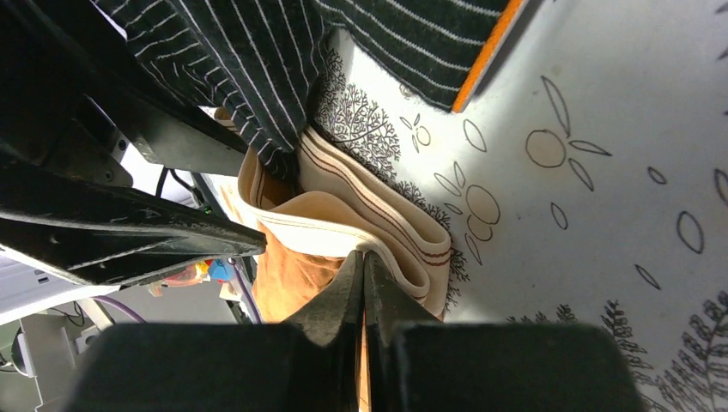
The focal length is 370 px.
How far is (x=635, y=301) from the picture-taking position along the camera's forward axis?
2.77 inches

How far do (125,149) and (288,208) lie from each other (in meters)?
0.113

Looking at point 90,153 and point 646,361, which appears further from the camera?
point 90,153

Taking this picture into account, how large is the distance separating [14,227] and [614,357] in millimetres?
177

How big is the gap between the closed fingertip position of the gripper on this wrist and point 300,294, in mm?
78

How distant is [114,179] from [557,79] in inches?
7.93

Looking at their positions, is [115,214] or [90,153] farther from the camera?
[90,153]

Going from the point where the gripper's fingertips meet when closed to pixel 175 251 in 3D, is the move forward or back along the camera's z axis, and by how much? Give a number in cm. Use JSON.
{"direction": "forward", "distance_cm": 2.5}

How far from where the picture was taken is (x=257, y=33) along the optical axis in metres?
0.090

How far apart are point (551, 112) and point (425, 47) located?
0.026 meters

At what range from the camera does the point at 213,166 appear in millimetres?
198

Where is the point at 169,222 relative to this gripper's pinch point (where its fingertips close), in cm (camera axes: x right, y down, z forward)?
(-8.0, -1.3, 0.1)

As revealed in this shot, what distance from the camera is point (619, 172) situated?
0.063 meters

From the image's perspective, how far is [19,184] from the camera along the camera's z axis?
0.118m

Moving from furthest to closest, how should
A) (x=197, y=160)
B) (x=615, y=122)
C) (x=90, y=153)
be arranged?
1. (x=197, y=160)
2. (x=90, y=153)
3. (x=615, y=122)

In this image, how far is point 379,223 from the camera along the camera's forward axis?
131mm

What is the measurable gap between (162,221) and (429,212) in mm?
107

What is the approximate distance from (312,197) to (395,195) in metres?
0.040

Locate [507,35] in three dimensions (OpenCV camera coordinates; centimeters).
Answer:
(2.6, -3.3, 6.9)

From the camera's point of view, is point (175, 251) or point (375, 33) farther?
point (175, 251)

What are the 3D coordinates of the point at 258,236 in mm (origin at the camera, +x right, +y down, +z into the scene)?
(-52, 12, 177)

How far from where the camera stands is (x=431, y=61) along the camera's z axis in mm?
70

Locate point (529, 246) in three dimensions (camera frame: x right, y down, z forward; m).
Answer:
(0.038, 0.009, 0.087)

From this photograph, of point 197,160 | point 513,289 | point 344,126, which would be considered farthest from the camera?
point 197,160

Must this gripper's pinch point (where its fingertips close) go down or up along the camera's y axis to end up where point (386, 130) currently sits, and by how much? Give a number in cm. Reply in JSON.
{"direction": "up", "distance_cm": 4.3}

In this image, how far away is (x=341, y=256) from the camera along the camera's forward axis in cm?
14.8

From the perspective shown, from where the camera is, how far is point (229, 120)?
182 mm
